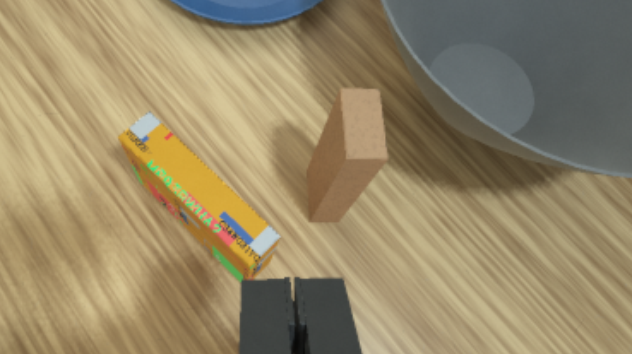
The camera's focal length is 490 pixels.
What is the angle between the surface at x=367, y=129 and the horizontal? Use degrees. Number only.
0
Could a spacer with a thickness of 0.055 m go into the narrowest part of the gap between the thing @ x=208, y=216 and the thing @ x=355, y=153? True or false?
False.
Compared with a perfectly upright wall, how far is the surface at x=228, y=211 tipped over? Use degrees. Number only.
90
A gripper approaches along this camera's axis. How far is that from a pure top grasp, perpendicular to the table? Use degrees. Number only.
22
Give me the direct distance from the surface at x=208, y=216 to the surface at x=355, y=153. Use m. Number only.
0.080
